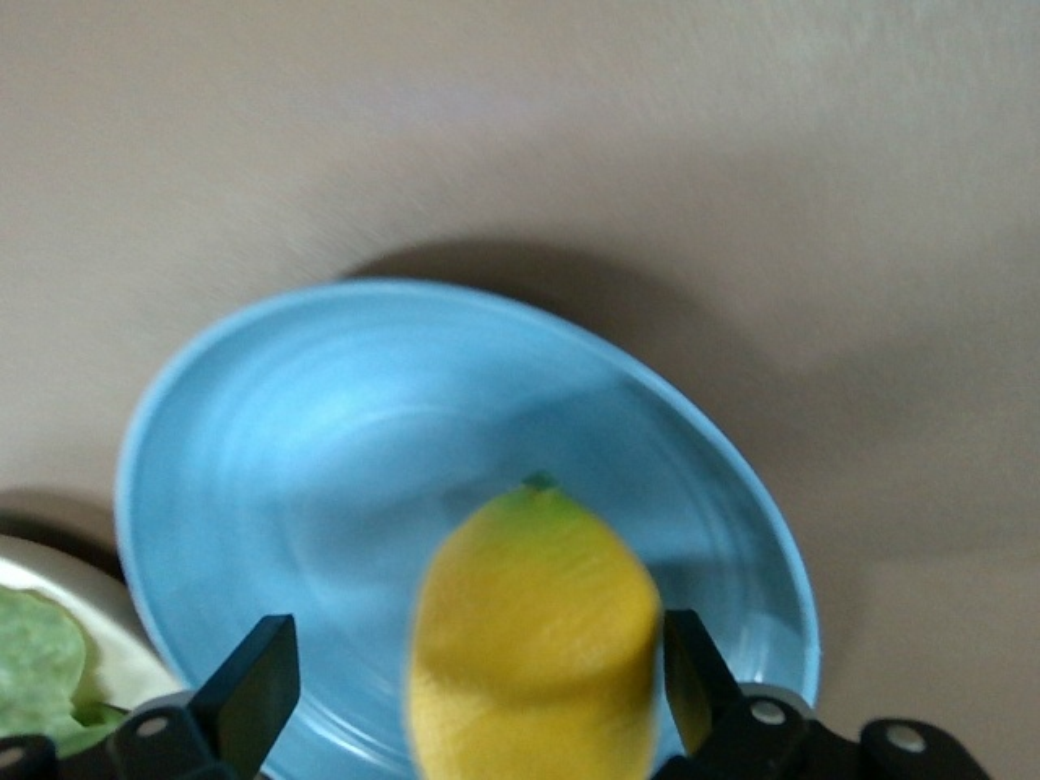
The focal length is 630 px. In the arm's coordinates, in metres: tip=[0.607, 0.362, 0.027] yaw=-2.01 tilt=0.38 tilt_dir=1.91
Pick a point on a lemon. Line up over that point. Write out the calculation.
Lemon: at (540, 610)
Spot straight below the gripper: (482, 621)
Gap right in the image ≈ 0.019 m
Gap up in the image ≈ 0.020 m
Image right, in the arm's axes = (cos(yaw), sin(yaw)) = (cos(-2.01), sin(-2.01)) = (-0.425, -0.905)
Image up, in the arm's axes = (-sin(yaw), cos(yaw)) = (0.905, -0.425)
Move = gap right · image right + gap up · image up = 0.019 · (-0.425, -0.905) + 0.020 · (0.905, -0.425) = (0.010, -0.026) m
Target = tip + move = (0.607, 0.362) + (0.010, -0.026) = (0.617, 0.336) m
Distance to move = √(0.010² + (-0.026)²) = 0.028 m
Lined up before moving (within 0.02 m)? 0.028 ≥ 0.02, so no
